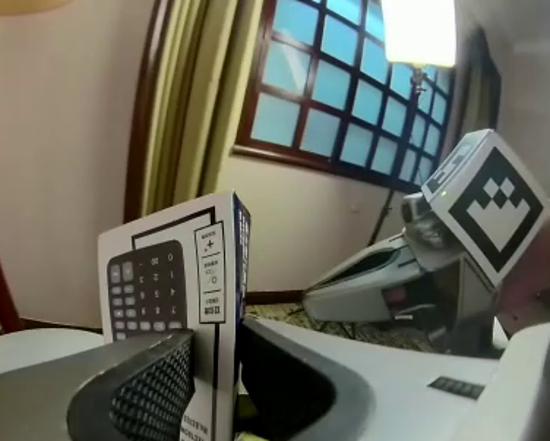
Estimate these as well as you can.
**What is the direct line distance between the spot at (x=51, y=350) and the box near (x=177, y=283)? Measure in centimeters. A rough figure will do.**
43 centimeters

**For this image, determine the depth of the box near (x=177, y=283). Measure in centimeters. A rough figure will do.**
11 centimeters

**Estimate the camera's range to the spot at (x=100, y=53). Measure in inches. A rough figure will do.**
15 inches

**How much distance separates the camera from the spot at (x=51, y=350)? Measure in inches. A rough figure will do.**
9 inches

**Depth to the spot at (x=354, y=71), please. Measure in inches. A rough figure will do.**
43 inches

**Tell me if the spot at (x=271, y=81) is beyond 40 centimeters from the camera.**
Yep

